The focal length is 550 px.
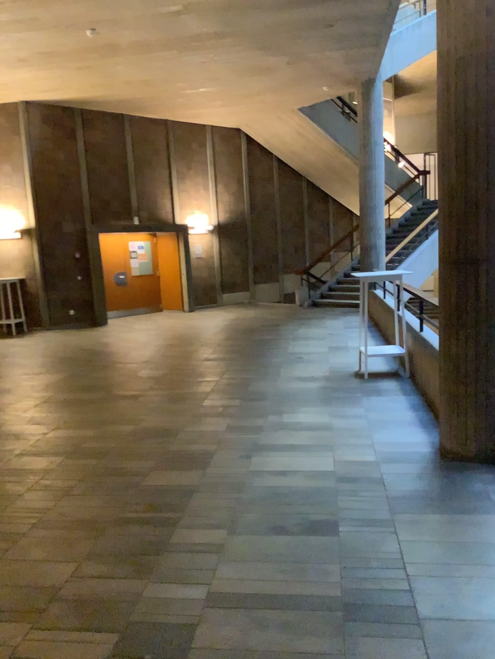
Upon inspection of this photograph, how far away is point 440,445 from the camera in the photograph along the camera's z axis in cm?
390

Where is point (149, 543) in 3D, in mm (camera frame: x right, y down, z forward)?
(-513, 1171, 2918)

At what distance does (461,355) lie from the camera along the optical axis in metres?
3.68

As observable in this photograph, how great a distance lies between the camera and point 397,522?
9.84 feet

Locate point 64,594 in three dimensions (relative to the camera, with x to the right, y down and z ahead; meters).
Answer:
(-0.83, 1.25, 2.52)

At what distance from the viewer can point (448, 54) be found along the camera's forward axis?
3.53 metres

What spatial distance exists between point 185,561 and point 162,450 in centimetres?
159

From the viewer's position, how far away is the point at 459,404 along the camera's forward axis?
3730 millimetres

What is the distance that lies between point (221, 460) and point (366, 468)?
1.03 meters

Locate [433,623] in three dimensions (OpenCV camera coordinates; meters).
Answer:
(0.75, 1.21, 2.22)

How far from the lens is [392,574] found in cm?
255

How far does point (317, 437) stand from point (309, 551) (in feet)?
5.43

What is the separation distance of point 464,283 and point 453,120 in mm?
1048

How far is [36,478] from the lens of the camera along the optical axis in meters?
3.83

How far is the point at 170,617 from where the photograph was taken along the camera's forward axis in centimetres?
233

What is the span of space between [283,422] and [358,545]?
205 centimetres

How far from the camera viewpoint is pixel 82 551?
2.88 metres

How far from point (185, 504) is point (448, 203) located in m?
2.58
